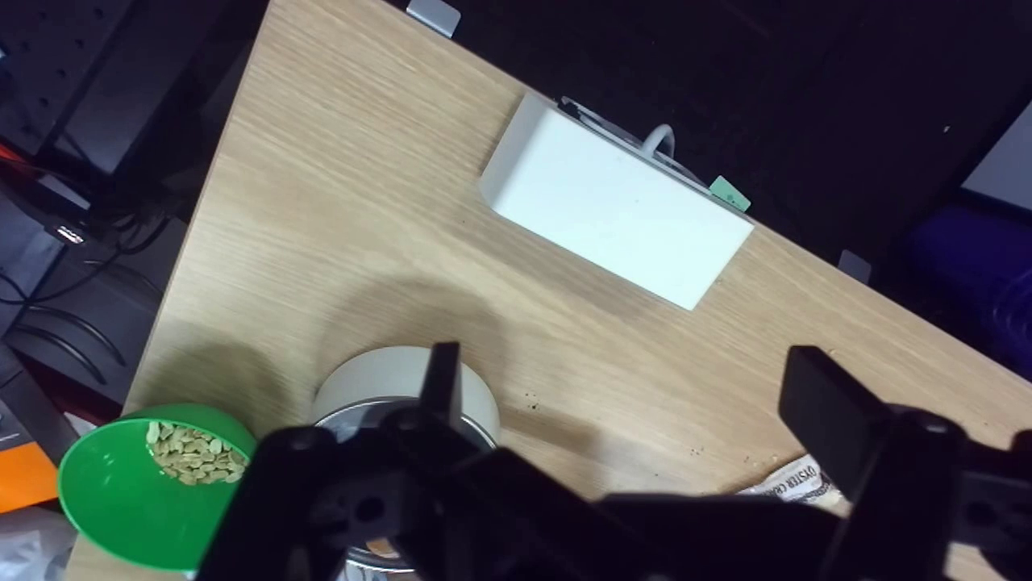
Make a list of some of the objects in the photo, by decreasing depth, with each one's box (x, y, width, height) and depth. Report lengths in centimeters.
- green bowl: [57, 403, 199, 168], 46.4 cm
- white round container: [309, 346, 191, 95], 44.1 cm
- white box: [480, 94, 273, 216], 39.5 cm

